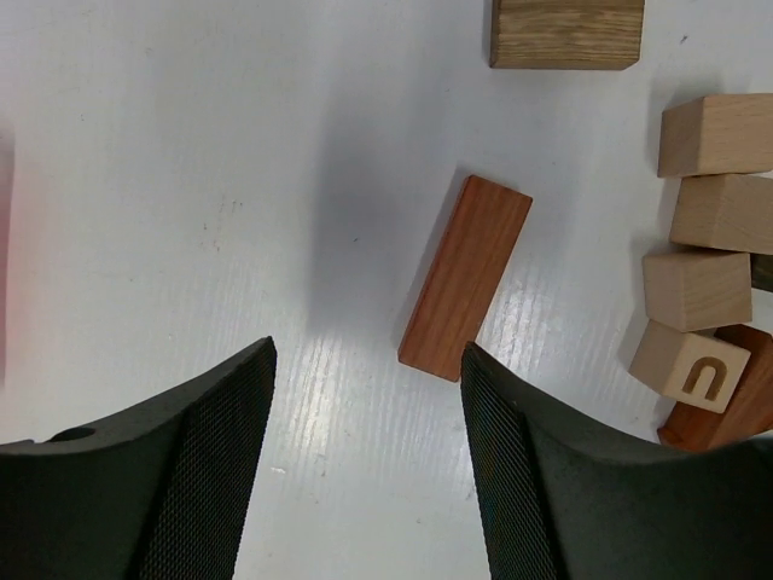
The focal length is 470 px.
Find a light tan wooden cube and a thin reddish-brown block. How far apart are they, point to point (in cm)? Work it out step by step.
Light tan wooden cube: at (693, 369), depth ≈ 19.8 cm
Thin reddish-brown block: at (489, 214), depth ≈ 20.2 cm
Gap across the image ≈ 10.8 cm
Depth gap = 20.2 - 19.8 = 0.4 cm
Straight-line distance = sqrt(gap across the image^2 + depth gap^2) = sqrt(10.8^2 + 0.4^2) = 10.8 cm
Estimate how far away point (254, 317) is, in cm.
22.7
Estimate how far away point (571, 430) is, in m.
0.080
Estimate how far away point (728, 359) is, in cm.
19.7
